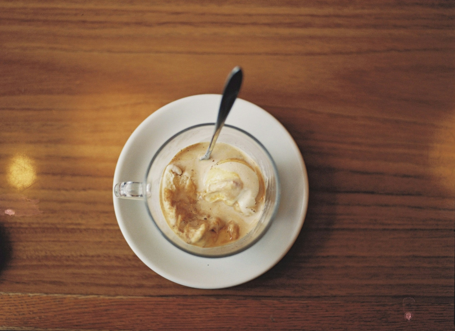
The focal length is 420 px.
Input: Which has the larger depth value, the transparent glass mug at pixel (x=194, y=138) or the metal spoon at pixel (x=225, y=105)?
(A) the metal spoon
(B) the transparent glass mug
Output: B
Input: the camera and the glass mug handle at pixel (x=132, y=190) more than 9 in apart?
(A) No
(B) Yes
Output: B
Input: Please report the distance between the lens and the caramel colored liquid at pixel (x=195, y=201).
(A) 13.3 in
(B) 59.7 in
(C) 21.9 in
(D) 36.2 in
Output: A
